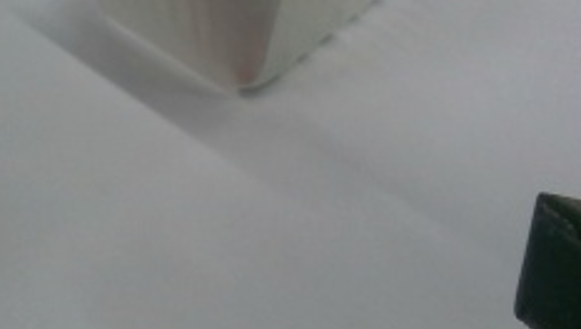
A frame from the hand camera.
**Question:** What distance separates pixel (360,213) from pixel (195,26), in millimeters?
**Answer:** 119 mm

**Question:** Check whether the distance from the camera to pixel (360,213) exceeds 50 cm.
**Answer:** No

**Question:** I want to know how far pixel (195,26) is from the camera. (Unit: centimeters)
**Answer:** 26.4 cm

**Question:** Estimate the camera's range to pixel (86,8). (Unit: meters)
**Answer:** 0.329 m

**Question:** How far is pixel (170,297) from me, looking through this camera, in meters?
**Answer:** 0.211 m

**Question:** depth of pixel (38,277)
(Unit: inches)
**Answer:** 8.2 in

